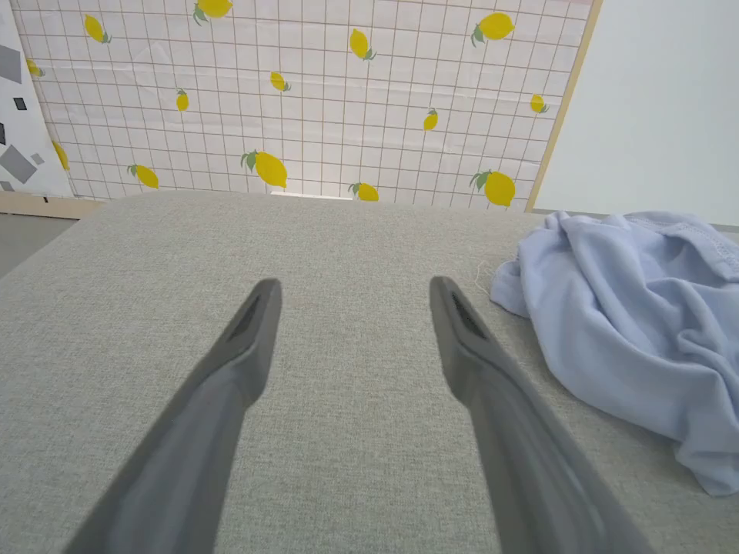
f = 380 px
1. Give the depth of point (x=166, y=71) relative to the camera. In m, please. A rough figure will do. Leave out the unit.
0.79
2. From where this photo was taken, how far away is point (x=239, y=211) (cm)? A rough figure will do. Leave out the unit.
41
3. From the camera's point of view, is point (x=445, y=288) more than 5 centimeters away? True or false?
true
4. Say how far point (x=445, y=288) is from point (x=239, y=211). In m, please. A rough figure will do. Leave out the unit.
0.36
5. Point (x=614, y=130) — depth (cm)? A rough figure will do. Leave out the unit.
104
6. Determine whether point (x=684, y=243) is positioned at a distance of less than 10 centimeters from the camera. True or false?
false
